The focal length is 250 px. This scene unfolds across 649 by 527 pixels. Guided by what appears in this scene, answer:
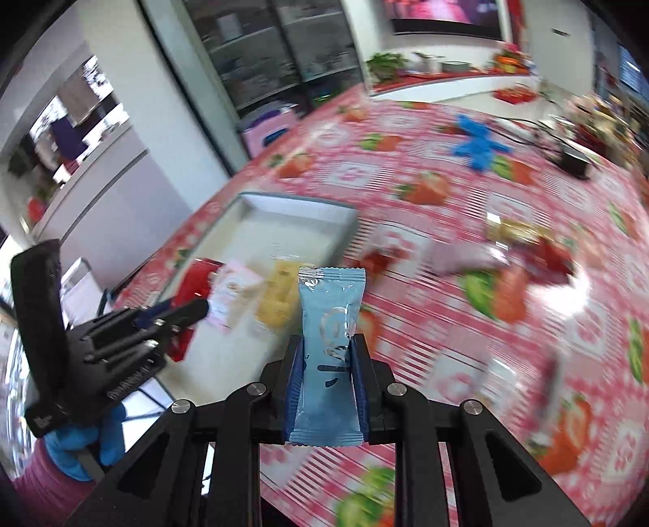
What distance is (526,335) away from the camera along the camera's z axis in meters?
0.175

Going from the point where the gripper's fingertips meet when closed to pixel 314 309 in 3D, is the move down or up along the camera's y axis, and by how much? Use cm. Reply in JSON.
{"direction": "up", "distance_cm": 2.0}

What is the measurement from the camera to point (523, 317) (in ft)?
0.608

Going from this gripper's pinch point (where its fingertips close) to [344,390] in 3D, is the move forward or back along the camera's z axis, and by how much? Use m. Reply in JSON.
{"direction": "back", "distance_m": 0.022}

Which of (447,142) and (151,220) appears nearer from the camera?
(447,142)

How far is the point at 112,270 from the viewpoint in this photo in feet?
3.995

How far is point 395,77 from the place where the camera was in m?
1.473

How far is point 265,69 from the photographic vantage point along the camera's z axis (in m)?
1.094

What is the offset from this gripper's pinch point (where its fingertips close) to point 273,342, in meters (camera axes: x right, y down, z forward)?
(-0.055, 0.029, 0.112)

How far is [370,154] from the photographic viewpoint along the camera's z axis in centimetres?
40.2

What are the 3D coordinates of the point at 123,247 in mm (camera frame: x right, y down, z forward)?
(-1279, -184, 1182)

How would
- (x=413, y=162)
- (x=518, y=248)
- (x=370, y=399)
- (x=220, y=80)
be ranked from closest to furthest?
1. (x=370, y=399)
2. (x=518, y=248)
3. (x=413, y=162)
4. (x=220, y=80)

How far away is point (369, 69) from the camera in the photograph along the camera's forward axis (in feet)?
4.688

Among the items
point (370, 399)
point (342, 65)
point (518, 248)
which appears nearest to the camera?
point (370, 399)

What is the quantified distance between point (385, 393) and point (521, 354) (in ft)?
0.606

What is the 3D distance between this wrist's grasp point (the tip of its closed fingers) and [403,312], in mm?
122

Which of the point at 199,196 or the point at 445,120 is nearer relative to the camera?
the point at 445,120

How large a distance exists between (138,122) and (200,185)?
0.495 m

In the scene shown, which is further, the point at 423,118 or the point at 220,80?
the point at 220,80

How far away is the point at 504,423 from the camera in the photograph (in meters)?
0.142

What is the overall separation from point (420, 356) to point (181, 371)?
0.264 m

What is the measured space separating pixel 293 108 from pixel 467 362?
1352mm

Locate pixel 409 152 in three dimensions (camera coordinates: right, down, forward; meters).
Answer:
(0.142, -0.216, 0.379)

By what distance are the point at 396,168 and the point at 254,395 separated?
37.9cm

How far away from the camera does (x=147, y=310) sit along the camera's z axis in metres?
0.165

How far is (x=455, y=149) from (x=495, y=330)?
0.307 meters

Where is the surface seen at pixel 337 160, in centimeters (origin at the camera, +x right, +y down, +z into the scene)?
(1.8, -20.8, 41.5)
